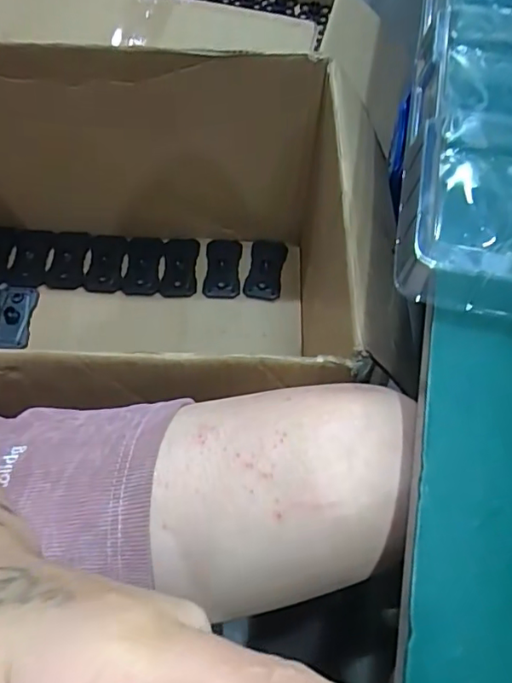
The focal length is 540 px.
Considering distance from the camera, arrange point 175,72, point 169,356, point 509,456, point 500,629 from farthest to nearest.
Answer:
point 175,72 → point 169,356 → point 509,456 → point 500,629

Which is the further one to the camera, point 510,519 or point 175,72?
point 175,72

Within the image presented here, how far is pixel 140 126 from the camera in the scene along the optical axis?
2.442 feet

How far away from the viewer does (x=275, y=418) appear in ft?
0.947

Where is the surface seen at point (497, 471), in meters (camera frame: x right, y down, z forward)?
(0.106, 0.057, 0.240)

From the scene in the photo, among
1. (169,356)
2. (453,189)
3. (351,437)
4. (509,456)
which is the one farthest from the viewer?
(169,356)

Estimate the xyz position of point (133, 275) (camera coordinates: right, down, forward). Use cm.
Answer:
(-20.3, -10.9, 89.5)

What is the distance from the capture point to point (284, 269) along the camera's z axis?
0.942 m

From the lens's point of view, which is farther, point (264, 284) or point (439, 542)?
point (264, 284)

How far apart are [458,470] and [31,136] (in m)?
0.745

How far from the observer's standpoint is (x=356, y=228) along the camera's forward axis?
0.521 m

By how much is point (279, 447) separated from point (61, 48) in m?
0.583

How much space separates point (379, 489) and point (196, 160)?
2.066ft

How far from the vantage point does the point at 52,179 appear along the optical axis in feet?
2.741

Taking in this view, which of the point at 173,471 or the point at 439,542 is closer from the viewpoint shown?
the point at 439,542

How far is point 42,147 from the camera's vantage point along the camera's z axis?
0.780 m

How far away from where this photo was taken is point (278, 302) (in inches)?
35.08

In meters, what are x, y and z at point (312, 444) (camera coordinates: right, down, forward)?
(0.028, 0.051, 0.273)

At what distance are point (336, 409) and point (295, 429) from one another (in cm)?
2.4

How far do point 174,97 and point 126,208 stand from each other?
221 millimetres

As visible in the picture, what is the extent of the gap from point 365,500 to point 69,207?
30.67 inches

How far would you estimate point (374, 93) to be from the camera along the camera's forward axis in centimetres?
99.3

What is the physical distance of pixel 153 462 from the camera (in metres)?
0.292
